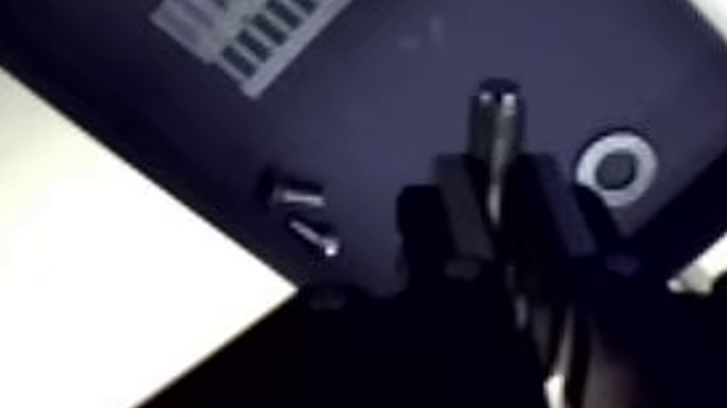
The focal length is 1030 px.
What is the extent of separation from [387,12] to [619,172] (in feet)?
0.275

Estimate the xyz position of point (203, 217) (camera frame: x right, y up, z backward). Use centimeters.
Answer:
(-4.1, -0.4, -26.3)

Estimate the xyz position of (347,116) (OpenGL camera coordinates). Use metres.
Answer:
(-0.004, 0.024, -0.276)

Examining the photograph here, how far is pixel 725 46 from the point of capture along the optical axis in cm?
24.3

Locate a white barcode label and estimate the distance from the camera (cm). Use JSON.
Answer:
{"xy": [264, 20], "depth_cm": 26.0}

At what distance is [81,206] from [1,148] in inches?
1.12

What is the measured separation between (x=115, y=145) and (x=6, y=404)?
0.407 ft

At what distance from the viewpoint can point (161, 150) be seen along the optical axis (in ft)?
0.880

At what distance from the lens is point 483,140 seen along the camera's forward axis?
0.579 ft

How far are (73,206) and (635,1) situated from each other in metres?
0.166

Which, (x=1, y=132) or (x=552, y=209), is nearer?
(x=552, y=209)

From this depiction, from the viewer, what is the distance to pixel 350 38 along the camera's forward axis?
26.4cm

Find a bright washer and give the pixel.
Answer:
(616, 164)

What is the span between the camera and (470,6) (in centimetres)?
26.1

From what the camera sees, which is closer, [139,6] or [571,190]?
[571,190]

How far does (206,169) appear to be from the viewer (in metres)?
0.281

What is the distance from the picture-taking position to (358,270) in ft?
0.991

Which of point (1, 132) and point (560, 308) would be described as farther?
point (1, 132)

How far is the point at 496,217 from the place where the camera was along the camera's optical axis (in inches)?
6.35
